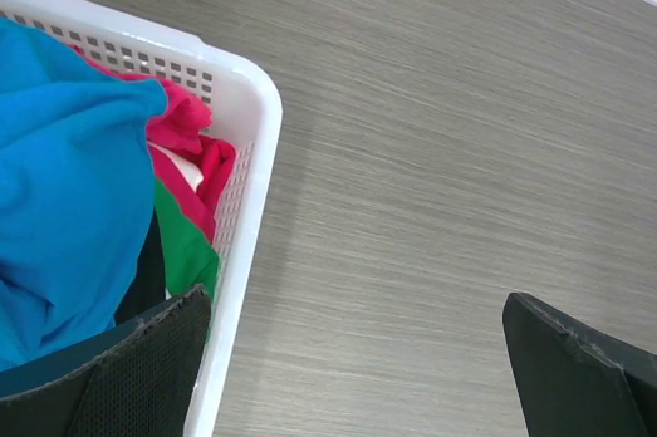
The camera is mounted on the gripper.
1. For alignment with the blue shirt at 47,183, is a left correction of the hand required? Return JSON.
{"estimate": true}
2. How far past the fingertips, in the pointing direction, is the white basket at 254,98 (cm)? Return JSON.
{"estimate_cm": 20}
